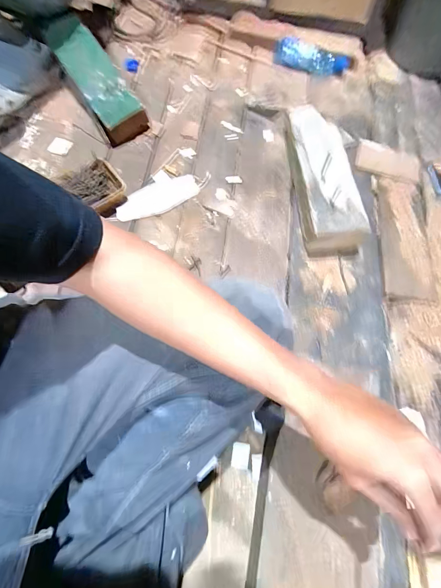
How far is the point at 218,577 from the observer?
0.406 metres

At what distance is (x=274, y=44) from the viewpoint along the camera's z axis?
0.877 metres

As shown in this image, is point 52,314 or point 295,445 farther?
point 295,445

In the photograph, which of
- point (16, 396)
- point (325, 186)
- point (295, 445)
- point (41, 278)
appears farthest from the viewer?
point (325, 186)

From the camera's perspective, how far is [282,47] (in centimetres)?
83.4

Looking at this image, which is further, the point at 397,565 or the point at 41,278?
the point at 397,565

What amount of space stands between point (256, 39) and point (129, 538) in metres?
1.244

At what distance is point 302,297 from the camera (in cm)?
57.5

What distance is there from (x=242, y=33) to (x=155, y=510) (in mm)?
1230

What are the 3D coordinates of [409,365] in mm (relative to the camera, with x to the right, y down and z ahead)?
(352, 133, 523)

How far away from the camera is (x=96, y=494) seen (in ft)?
1.077

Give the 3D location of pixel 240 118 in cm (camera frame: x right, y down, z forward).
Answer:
(5.6, -48.0, 77.1)

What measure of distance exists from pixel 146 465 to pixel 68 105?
38.48 inches

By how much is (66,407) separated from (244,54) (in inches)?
43.27

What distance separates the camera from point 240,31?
2.936 ft

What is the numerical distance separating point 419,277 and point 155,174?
0.647m

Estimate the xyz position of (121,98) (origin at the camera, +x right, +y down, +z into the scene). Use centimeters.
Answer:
(-25.7, -50.7, 73.1)

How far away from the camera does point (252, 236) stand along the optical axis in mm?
626

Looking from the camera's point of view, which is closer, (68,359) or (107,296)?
(107,296)

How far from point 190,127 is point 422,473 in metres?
0.830

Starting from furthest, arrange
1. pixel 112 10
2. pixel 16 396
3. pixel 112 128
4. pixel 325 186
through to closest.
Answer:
pixel 112 10 → pixel 112 128 → pixel 325 186 → pixel 16 396

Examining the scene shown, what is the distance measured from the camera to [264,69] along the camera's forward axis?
897mm

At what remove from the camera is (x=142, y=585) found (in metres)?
0.352
